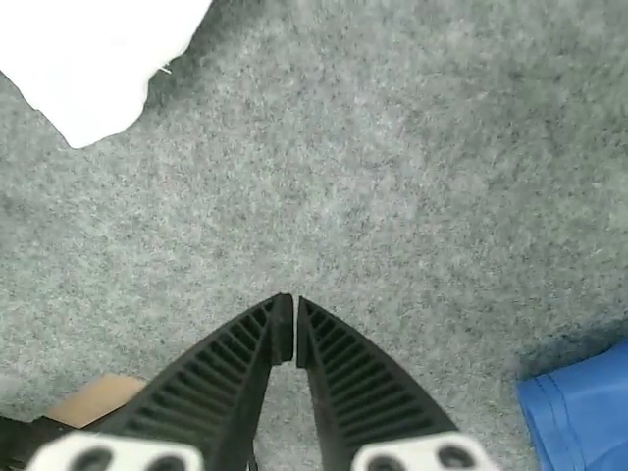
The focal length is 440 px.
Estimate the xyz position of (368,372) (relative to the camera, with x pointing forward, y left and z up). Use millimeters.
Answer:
(99, -13, -31)

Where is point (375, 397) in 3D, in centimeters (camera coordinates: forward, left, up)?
(9.1, -1.3, -3.4)

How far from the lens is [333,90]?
199mm

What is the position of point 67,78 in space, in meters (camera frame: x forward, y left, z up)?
(0.166, 0.090, 0.057)

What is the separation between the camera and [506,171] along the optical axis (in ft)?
0.699

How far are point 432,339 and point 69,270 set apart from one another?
199 mm

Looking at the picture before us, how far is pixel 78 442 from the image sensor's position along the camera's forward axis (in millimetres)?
72

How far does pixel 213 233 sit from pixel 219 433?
153 mm

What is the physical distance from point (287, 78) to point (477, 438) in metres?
0.240

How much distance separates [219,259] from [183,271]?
2.1cm

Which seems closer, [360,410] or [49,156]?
[360,410]

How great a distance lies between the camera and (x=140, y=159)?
21.2cm

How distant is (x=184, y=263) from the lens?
0.233 meters

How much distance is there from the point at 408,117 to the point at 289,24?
66 mm

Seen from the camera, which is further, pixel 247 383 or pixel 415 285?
pixel 415 285

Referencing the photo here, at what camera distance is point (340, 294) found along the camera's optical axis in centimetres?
23.9

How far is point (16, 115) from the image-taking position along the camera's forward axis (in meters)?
0.205

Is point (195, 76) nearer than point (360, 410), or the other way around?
point (360, 410)

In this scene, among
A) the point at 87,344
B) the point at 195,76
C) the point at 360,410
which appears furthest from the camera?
the point at 87,344

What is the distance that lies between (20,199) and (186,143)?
0.294 ft

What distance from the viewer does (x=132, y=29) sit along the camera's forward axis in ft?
0.526

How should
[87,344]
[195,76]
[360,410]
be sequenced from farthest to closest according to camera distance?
[87,344], [195,76], [360,410]

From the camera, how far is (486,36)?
0.190 m
